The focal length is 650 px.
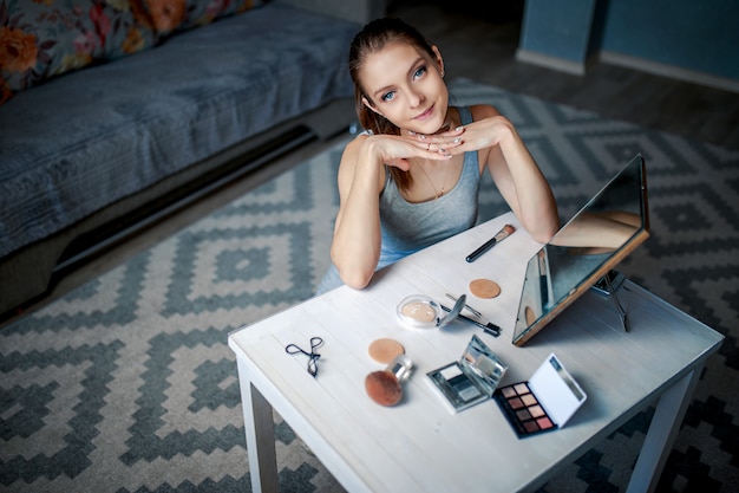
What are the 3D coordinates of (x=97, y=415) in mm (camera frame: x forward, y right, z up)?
(1524, -639, -396)

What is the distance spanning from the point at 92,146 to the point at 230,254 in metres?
0.51

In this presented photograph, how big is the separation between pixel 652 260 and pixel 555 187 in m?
0.49

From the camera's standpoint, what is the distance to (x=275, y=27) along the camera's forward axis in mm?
2660

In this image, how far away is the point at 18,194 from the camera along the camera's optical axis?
1724mm

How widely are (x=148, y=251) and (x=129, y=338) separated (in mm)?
413

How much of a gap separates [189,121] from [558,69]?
2138 millimetres

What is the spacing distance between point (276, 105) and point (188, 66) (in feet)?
1.11

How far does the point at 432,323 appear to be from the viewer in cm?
105

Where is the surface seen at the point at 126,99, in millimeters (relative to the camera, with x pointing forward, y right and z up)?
(2074, -775, 468)

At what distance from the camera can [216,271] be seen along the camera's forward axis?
6.54 ft

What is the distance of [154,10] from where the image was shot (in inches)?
98.0

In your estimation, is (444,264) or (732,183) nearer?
(444,264)

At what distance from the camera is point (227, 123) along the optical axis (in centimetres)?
224

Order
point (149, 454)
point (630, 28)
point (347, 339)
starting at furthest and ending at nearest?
point (630, 28), point (149, 454), point (347, 339)

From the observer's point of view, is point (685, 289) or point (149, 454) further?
point (685, 289)

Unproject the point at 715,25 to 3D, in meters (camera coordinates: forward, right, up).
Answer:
(3.16, 1.69, 1.08)

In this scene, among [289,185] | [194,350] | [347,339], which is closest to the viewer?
[347,339]

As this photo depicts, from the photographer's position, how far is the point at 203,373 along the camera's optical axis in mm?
1641

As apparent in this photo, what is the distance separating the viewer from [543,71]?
3410mm

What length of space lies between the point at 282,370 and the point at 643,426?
3.17 feet

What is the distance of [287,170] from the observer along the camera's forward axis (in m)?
2.51

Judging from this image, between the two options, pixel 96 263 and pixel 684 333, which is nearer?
pixel 684 333
